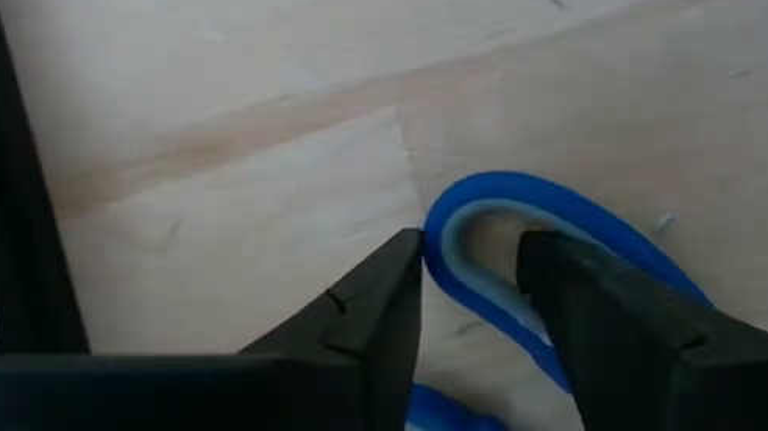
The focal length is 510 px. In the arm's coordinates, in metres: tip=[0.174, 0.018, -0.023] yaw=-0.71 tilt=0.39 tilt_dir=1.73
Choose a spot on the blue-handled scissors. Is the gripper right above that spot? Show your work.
Blue-handled scissors: pixel (592, 214)
Spot straight below the gripper: (480, 243)
Error right in the picture ≈ 0.023 m
Error up in the picture ≈ 0.012 m
Picture right, in the arm's axes = (cos(yaw), sin(yaw)) = (cos(-0.71), sin(-0.71)) = (0.758, -0.652)
Picture up, in the arm's axes = (-sin(yaw), cos(yaw)) = (0.652, 0.758)
Move = error right × picture right + error up × picture up = 0.023 × (0.758, -0.652) + 0.012 × (0.652, 0.758) = (0.025, -0.006) m
Target = tip + move = (0.174, 0.018) + (0.025, -0.006) = (0.199, 0.012) m
Distance to move = √(0.025² + (-0.006)²) = 0.026 m
Lined up (within 0.02 m)? 0.026 ≥ 0.02, so no
